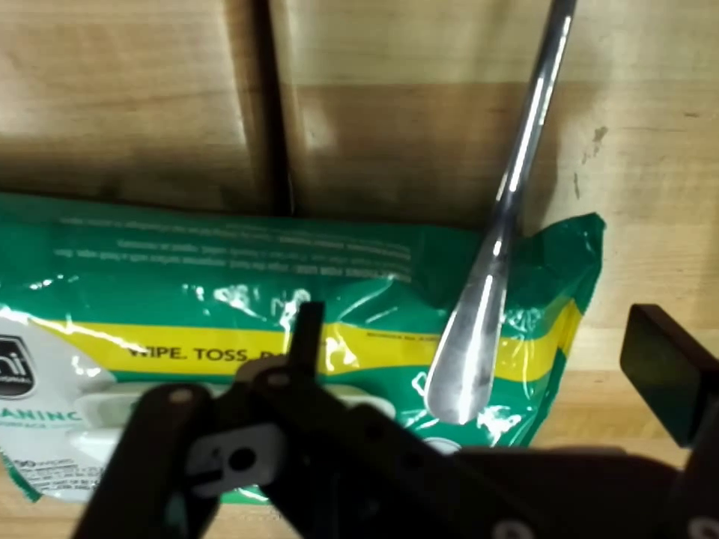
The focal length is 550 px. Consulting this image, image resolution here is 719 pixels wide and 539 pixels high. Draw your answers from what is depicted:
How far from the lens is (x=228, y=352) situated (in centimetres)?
17.7

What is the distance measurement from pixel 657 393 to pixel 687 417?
13mm

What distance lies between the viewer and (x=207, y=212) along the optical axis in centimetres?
19.7

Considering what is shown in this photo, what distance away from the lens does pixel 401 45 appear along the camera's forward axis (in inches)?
6.25

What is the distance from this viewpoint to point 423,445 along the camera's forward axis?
89 millimetres

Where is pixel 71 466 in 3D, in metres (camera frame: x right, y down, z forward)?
(-0.120, 0.082, 0.233)

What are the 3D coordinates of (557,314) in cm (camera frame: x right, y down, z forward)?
(6.1, 1.4, 16.7)

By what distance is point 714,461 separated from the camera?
83mm

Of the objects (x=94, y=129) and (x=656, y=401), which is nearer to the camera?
(x=656, y=401)

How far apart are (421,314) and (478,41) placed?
0.266 feet

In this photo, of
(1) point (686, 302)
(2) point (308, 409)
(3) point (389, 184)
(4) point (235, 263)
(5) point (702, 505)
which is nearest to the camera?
(5) point (702, 505)

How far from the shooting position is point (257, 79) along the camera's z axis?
0.170 meters

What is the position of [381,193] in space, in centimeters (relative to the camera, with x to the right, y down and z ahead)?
(0.8, -2.6, 19.0)

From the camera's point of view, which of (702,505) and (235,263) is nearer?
(702,505)

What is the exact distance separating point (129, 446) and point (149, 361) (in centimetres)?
9.1

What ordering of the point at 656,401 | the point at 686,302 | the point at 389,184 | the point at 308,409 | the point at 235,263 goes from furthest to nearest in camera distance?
the point at 686,302 > the point at 389,184 > the point at 235,263 > the point at 656,401 > the point at 308,409

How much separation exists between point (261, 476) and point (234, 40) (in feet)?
0.393

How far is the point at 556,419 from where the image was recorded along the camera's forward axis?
0.266 metres

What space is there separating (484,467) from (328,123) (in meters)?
0.120

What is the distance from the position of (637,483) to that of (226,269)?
4.68 inches

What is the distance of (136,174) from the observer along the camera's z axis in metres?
0.189

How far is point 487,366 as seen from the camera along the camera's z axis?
0.169m

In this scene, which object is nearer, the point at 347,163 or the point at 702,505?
the point at 702,505
